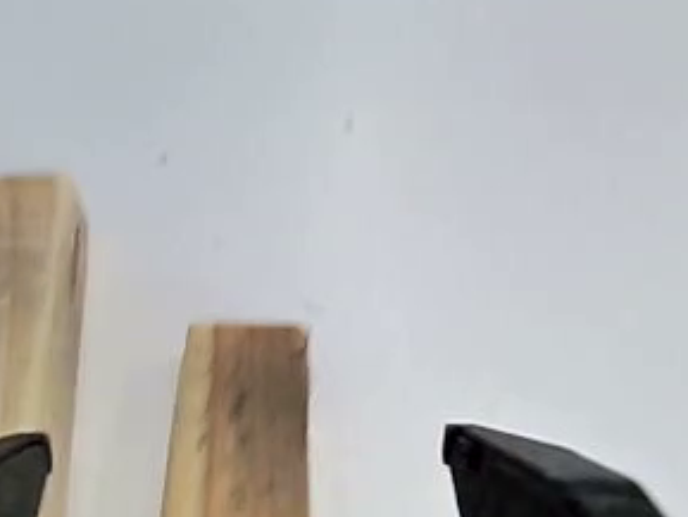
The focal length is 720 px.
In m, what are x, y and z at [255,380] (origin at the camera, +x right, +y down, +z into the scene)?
(-0.017, 0.024, 0.138)

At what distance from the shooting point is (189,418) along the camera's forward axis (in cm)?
13.0

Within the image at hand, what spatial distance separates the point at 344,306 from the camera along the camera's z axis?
179mm

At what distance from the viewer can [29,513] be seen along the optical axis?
0.284 feet

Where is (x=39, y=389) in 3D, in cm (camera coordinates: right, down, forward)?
(-5.8, 2.4, 13.0)

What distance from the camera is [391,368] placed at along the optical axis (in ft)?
0.541

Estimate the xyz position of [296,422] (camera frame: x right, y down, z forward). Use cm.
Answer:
(-0.9, 3.0, 13.1)

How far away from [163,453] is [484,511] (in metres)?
0.082

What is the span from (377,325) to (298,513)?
66 millimetres

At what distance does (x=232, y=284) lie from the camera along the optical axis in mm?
183

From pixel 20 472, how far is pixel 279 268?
10.8cm

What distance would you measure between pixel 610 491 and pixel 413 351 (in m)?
0.099

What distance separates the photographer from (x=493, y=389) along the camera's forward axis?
16.2 centimetres

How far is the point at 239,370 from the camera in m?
0.139

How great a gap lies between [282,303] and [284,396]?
0.150ft

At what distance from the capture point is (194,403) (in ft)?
0.434

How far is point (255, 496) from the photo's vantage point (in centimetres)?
11.9
